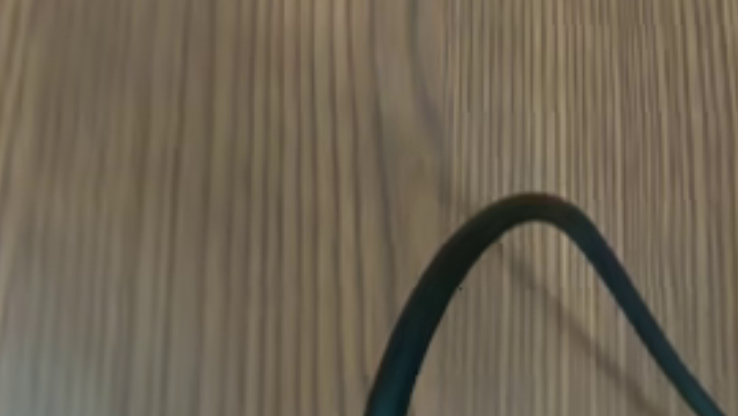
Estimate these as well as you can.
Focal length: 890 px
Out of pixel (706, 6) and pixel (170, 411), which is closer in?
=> Pixel (170, 411).
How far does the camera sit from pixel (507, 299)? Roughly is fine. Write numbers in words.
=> Twenty-five centimetres.
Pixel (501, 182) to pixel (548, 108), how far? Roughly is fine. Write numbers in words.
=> Three centimetres.
